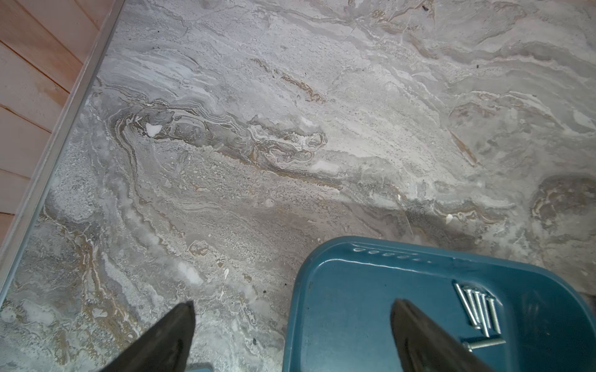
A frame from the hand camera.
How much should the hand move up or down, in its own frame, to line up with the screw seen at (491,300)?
down by 10.9 centimetres
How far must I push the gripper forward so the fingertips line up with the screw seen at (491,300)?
8.5 centimetres
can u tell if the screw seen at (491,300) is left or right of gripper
right
